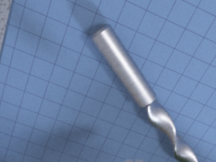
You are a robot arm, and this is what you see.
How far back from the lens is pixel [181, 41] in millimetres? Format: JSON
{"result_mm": 124}

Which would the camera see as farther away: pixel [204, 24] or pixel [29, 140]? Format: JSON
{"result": "pixel [29, 140]"}

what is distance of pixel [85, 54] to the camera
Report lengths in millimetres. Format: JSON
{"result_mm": 128}

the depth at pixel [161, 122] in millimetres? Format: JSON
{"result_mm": 132}

